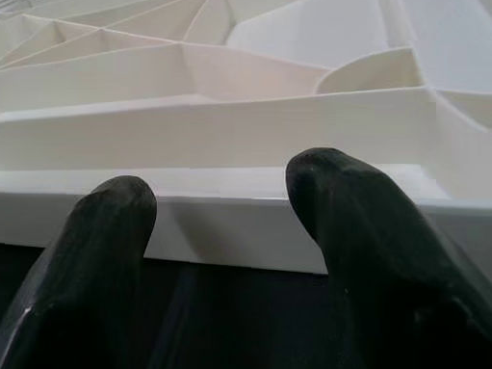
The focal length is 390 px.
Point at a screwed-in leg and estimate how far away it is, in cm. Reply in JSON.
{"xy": [86, 297], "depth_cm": 6.0}
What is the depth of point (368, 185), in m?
0.070
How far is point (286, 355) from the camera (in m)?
0.101
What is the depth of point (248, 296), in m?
0.117
